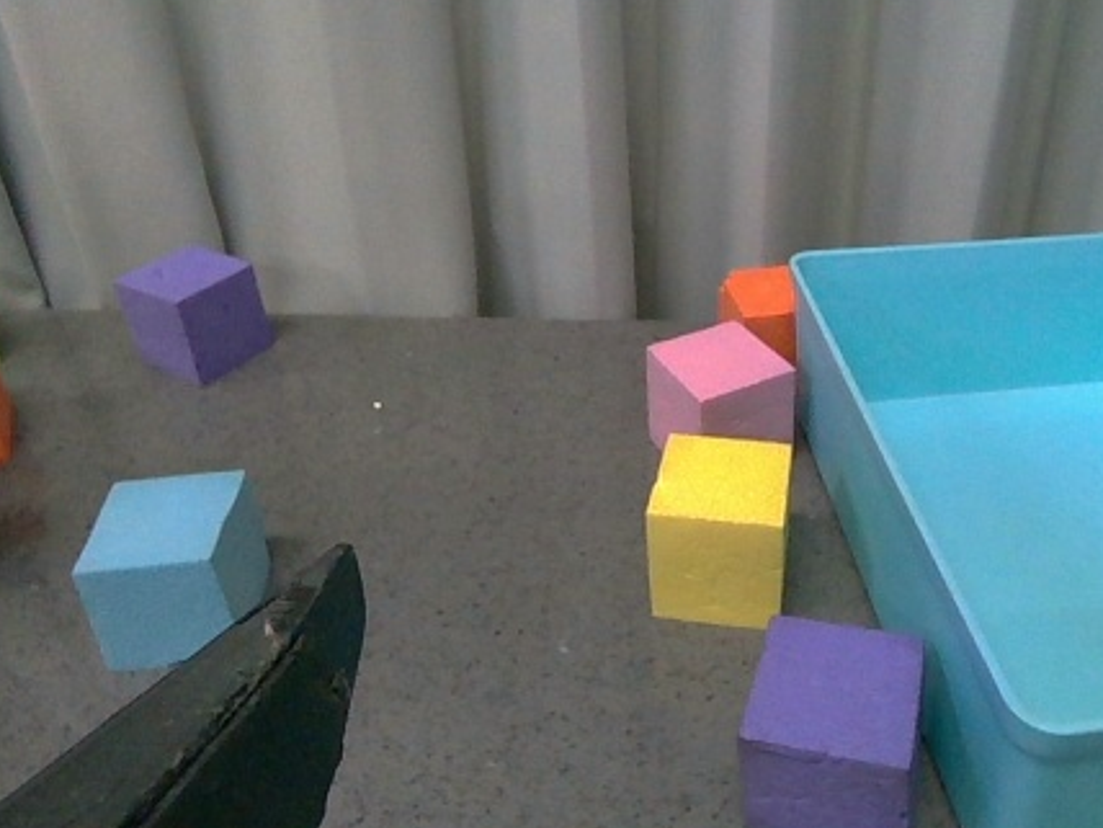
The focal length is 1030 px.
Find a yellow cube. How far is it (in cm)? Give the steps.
Position in the image: (715, 522)
Endpoints: (708, 620), (725, 438)
Apparent span = sqrt((725 - 708)^2 + (620 - 438)^2) = 183 px
Actual span: about 8.3 cm
Depth = focal length * actual span / apparent span = 1030 * 8.3 / 183 = 46.7 cm
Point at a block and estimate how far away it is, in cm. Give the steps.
Position in the image: (828, 728)
Endpoints: (741, 733), (914, 757)
Apparent span = sqrt((914 - 741)^2 + (757 - 733)^2) = 175 px
Actual span: about 5.8 cm
Depth = focal length * actual span / apparent span = 1030 * 5.8 / 175 = 34.1 cm
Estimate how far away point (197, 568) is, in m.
0.426
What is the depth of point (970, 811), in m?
0.363
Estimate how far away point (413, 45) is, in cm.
63.0
